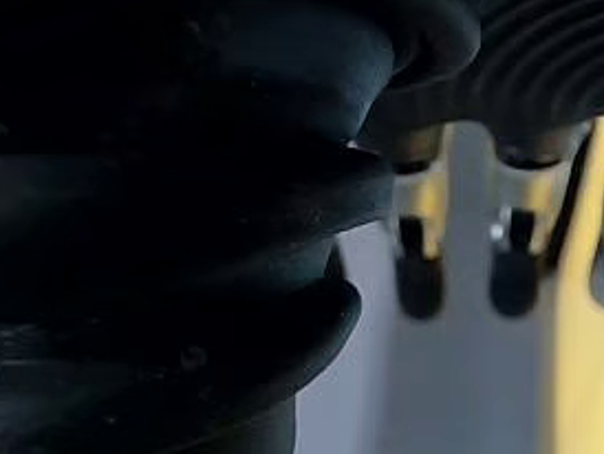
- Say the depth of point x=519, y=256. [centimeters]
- 16.9 cm
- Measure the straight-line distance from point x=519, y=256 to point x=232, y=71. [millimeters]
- 127 mm
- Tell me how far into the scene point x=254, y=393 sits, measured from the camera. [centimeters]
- 6.4 cm
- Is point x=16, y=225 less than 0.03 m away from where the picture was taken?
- no
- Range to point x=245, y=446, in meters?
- 0.071 m
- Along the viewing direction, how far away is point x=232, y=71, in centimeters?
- 6.0 cm
